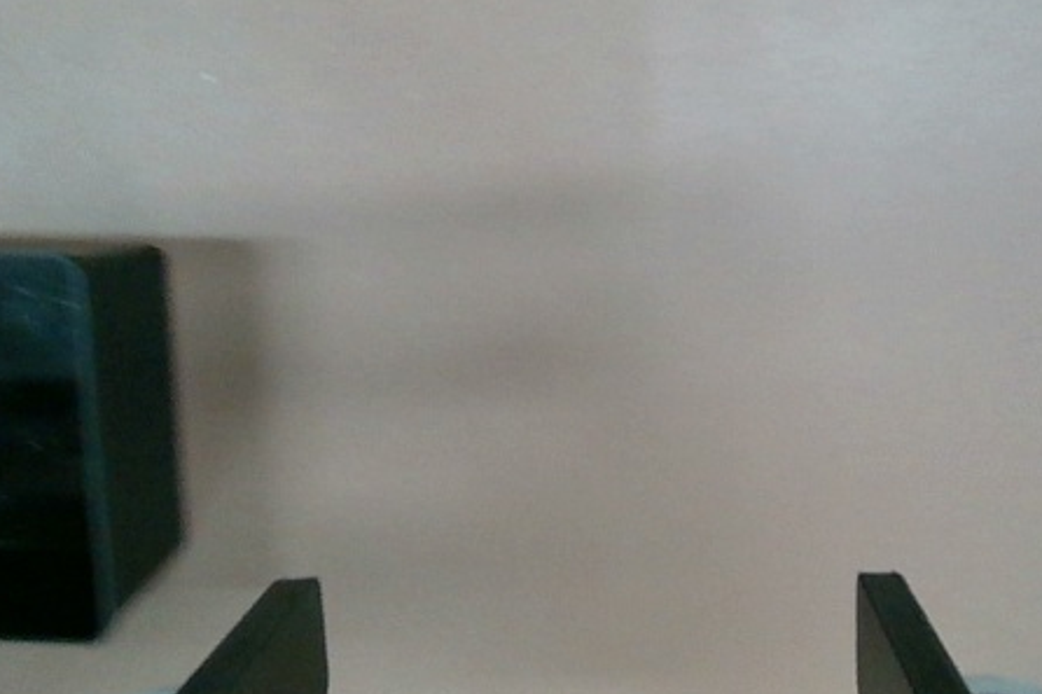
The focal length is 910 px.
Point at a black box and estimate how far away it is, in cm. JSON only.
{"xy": [40, 503], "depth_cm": 63.9}
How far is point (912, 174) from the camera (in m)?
0.57
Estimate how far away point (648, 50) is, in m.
0.57
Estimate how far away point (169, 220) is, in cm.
60.8
